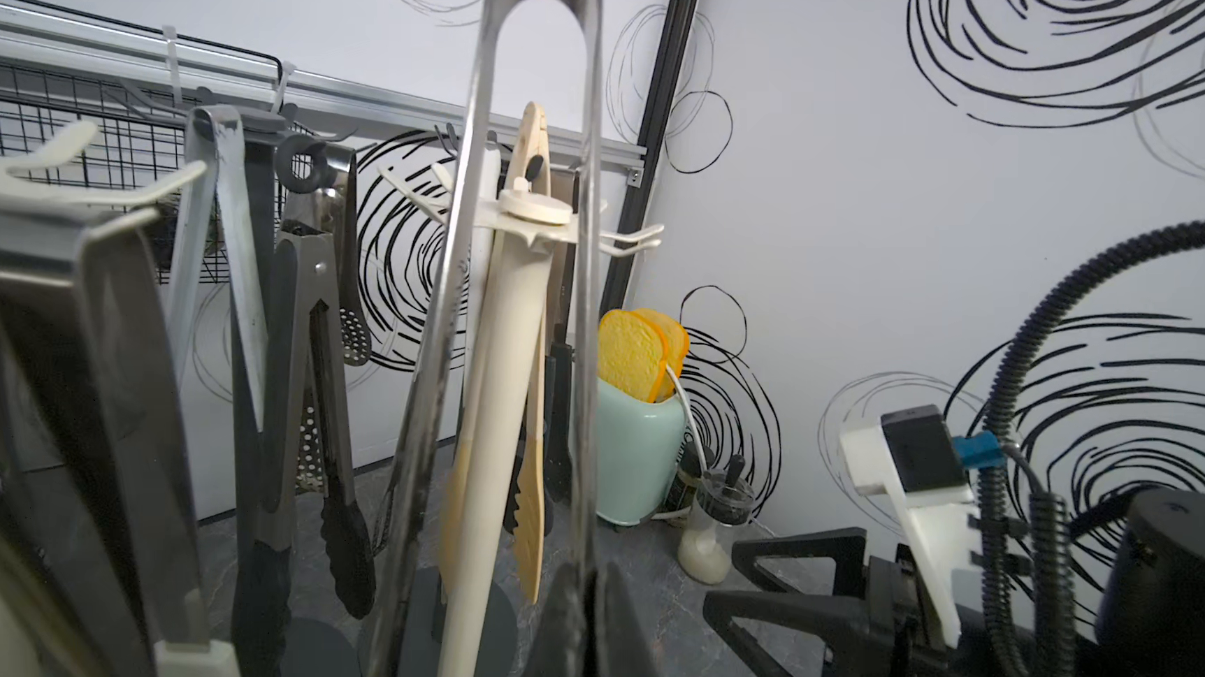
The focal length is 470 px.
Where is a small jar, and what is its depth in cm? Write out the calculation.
Pixel: (723, 506)
Endpoints: (696, 579), (731, 483)
Size in the image = √((731 - 696)² + (579 - 483)²) = 102 px
Real size ≈ 12.1 cm
Depth = focal length × real size / size in the image = 470 × 12.1 / 102 = 55.8 cm
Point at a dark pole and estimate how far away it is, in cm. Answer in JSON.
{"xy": [615, 290], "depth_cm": 84.8}
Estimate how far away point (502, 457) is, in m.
0.193
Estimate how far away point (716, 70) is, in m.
0.697
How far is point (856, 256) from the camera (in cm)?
58.8
